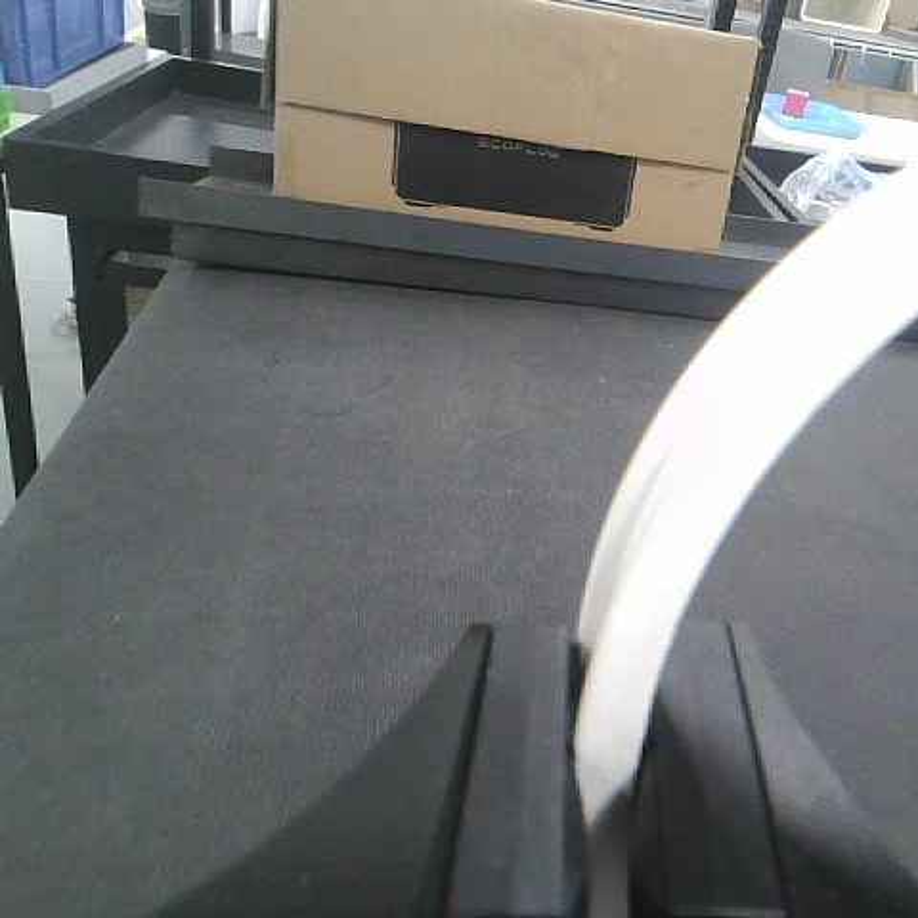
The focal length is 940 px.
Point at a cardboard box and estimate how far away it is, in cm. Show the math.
Pixel: (511, 104)
Edges: (276, 83), (739, 141)
Apparent size = √((739 - 276)² + (141 - 83)²) = 467 px
Actual size ≈ 45.2 cm
Distance = focal length × actual size / apparent size = 940 × 45.2 / 467 = 91.0 cm
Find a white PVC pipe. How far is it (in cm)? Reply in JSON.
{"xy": [765, 362], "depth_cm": 9.0}
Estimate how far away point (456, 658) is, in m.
0.10
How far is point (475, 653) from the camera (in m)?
0.10
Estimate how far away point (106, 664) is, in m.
0.49
